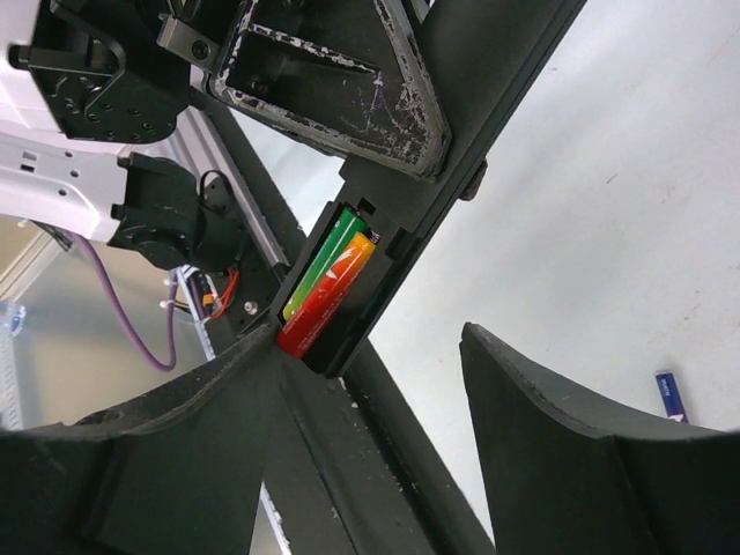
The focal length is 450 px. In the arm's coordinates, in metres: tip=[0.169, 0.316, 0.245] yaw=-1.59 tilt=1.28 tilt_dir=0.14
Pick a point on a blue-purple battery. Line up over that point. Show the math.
Blue-purple battery: pixel (666, 380)
Where the gripper would land: (371, 331)
Offset right in the picture ≈ 0.097 m
Offset up in the picture ≈ 0.003 m
Picture right, in the arm's axes = (cos(yaw), sin(yaw)) = (cos(-1.59), sin(-1.59)) = (-0.019, -1.000)
Picture up, in the arm's axes = (-sin(yaw), cos(yaw)) = (1.000, -0.019)
Move = offset right * picture right + offset up * picture up = 0.097 * (-0.019, -1.000) + 0.003 * (1.000, -0.019) = (0.001, -0.097) m
Goal = tip + move = (0.169, 0.316) + (0.001, -0.097) = (0.170, 0.219) m
Length of the move = sqrt(0.001^2 + (-0.097)^2) = 0.097 m
Lined up to begin with (within 0.02 m)? 0.097 >= 0.02, so no
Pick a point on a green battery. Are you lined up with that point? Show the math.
Green battery: pixel (348, 224)
Where the gripper would land: (371, 331)
Offset right in the picture ≈ 0.003 m
Offset up in the picture ≈ 0.029 m
Picture right, in the arm's axes = (cos(yaw), sin(yaw)) = (cos(-1.59), sin(-1.59)) = (-0.019, -1.000)
Picture up, in the arm's axes = (-sin(yaw), cos(yaw)) = (1.000, -0.019)
Move = offset right * picture right + offset up * picture up = 0.003 * (-0.019, -1.000) + 0.029 * (1.000, -0.019) = (0.029, -0.004) m
Goal = tip + move = (0.169, 0.316) + (0.029, -0.004) = (0.198, 0.312) m
Length of the move = sqrt(0.029^2 + (-0.004)^2) = 0.029 m
Lined up (within 0.02 m)? 0.029 >= 0.02, so no
